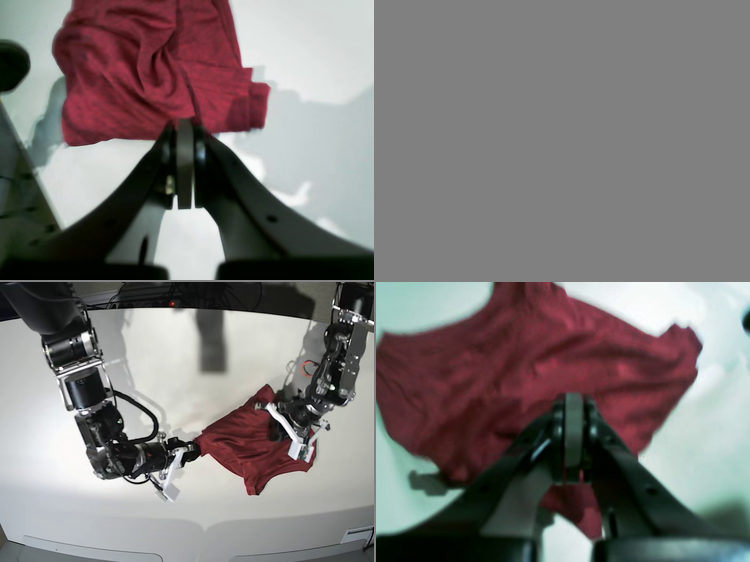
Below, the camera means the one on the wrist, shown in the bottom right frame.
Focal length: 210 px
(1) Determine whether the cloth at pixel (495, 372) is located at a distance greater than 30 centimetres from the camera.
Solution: no
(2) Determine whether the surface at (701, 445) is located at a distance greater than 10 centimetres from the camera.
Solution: yes
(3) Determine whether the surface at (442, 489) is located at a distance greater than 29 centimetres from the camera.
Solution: no
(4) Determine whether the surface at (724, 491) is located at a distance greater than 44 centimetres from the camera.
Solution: no
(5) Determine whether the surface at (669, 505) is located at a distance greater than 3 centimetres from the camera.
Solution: yes
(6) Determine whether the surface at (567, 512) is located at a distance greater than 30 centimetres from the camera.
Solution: no
